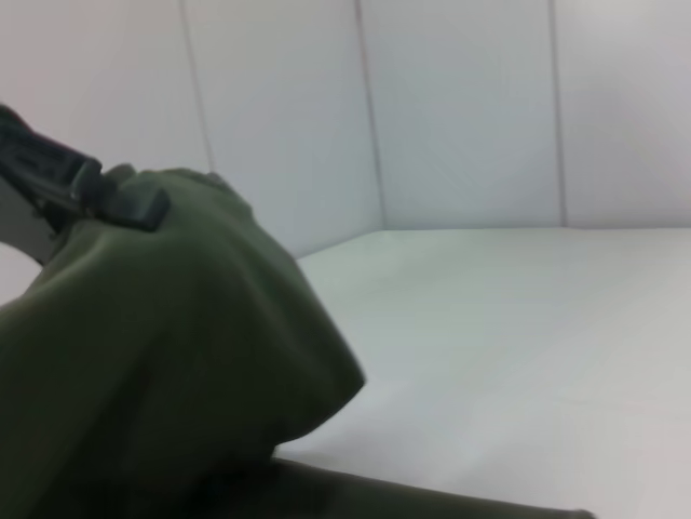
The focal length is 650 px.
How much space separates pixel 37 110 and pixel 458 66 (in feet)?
2.16

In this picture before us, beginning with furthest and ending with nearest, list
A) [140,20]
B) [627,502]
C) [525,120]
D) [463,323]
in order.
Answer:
[525,120]
[140,20]
[463,323]
[627,502]

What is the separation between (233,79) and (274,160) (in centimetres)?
14.9

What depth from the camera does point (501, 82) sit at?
1067 mm

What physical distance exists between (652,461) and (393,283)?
1.727 feet

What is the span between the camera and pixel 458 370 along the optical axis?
565 mm

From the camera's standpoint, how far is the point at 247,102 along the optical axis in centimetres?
107.7

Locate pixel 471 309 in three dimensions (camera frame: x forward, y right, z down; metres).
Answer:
(0.731, 0.133, 0.053)

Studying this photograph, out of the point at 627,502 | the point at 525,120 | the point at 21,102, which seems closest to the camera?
the point at 627,502

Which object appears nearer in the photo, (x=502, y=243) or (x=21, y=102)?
(x=21, y=102)

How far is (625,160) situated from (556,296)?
349mm

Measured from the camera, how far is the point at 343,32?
4.019 feet

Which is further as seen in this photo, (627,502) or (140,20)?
(140,20)

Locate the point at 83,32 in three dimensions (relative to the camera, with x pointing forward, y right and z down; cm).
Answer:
(87.8, -35.6, -30.5)

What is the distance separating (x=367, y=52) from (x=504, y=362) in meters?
0.84

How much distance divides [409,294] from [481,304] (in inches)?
4.50

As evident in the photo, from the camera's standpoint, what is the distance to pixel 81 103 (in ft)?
2.89

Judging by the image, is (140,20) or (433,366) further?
(140,20)

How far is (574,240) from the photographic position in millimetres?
976

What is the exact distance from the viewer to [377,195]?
4.318 ft

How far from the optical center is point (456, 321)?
0.70m

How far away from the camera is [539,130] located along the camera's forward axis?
1.04 meters

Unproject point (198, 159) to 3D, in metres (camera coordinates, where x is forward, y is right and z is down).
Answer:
(1.014, -0.238, -0.159)
